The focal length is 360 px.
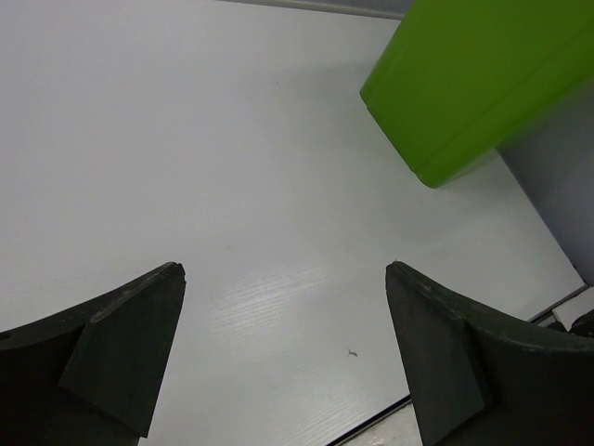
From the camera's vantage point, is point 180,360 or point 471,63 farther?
point 471,63

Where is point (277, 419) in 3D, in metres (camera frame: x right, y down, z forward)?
(-0.024, 0.199, 0.377)

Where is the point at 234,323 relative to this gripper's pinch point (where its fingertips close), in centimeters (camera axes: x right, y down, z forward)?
(-6.7, 8.9, 25.3)

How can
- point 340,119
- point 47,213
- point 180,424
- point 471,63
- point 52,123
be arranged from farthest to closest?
1. point 340,119
2. point 471,63
3. point 52,123
4. point 47,213
5. point 180,424

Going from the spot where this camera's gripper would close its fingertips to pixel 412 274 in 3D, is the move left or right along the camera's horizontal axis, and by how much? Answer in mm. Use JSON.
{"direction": "right", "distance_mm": 45}

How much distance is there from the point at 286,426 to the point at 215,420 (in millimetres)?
75

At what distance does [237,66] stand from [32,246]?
0.389 m

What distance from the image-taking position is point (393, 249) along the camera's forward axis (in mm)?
536

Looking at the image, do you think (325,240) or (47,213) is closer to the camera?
(47,213)

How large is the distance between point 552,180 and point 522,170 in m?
0.062

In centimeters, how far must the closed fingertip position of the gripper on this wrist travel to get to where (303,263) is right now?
32.1

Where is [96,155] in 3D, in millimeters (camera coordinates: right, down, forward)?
(-239, -85, 423)

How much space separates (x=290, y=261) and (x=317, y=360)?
0.403 ft

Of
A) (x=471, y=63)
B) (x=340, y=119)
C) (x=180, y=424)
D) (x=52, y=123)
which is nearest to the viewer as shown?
(x=180, y=424)

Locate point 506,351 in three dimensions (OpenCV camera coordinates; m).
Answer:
(0.037, 0.022, 0.065)

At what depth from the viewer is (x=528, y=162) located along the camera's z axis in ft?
2.520

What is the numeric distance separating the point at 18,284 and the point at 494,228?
693 mm

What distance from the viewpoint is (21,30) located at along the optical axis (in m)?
0.459

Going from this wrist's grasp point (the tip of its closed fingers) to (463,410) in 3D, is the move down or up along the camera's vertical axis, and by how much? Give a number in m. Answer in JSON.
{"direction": "down", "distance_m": 0.025}

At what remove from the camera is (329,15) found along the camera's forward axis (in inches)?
29.29

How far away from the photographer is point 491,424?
0.240 ft

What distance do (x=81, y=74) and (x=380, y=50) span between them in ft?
1.870

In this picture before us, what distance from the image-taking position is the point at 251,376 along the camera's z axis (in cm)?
38.5

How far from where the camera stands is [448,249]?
581 millimetres

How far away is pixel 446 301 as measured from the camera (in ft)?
0.324

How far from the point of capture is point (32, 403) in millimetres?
65

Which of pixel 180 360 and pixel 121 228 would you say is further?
pixel 121 228
